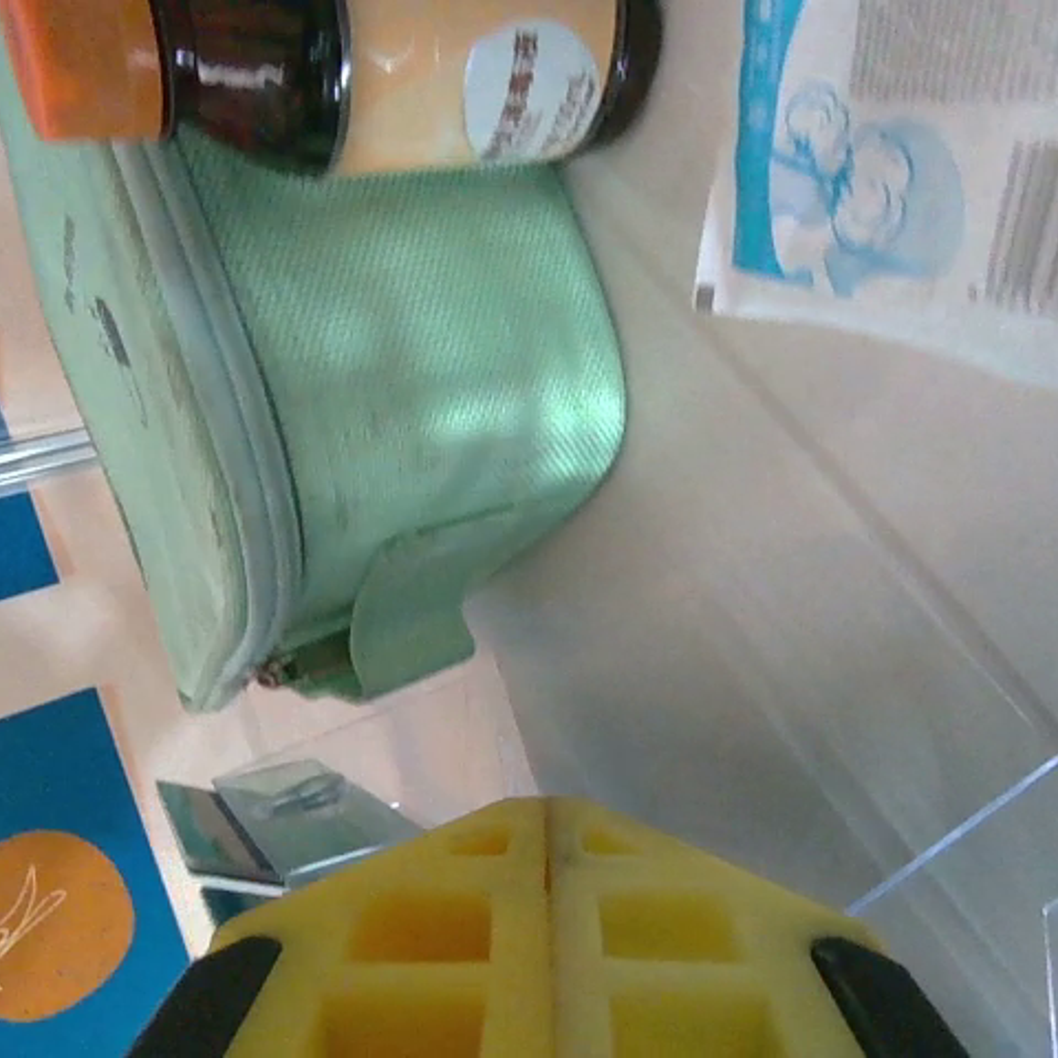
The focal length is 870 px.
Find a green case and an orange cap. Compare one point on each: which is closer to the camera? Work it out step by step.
Green case: pixel (349, 391), depth ≈ 15.7 cm
Orange cap: pixel (84, 56), depth ≈ 11.4 cm
Compare the depths: 11.4 < 15.7
Closer: orange cap
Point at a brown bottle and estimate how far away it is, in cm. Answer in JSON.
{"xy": [320, 87], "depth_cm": 12.6}
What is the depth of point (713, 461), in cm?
16.9
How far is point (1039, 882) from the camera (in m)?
0.134
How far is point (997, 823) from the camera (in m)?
0.138
